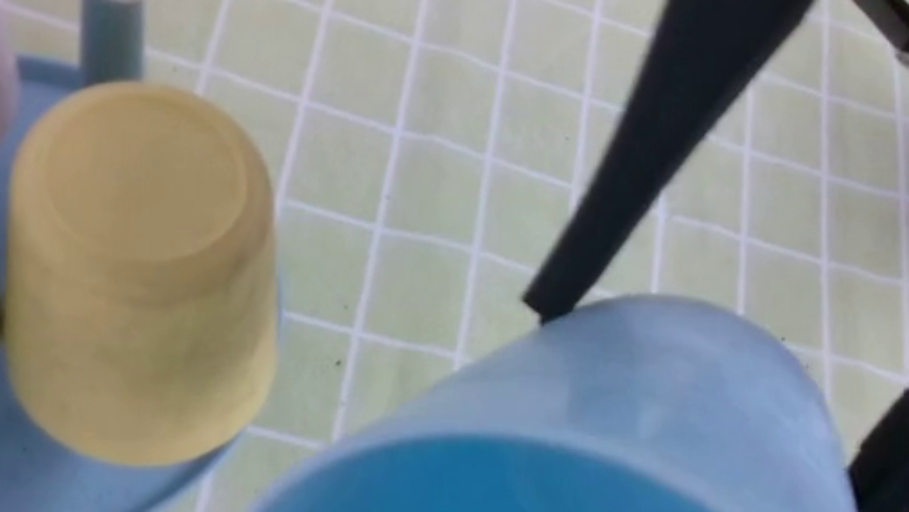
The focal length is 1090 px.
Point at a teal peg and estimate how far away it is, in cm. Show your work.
Position in the image: (112, 29)
Edge pixels: (81, 38), (142, 38)
Size in pixels = 142 - 81 = 61 px
True size ~ 1.7 cm
Depth = focal length * true size / size in pixels = 1090 * 1.7 / 61 = 30.4 cm
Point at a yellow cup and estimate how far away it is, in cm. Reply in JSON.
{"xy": [144, 273], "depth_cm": 25.4}
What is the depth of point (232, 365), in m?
0.293
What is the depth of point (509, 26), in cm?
52.5
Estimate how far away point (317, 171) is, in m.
0.462
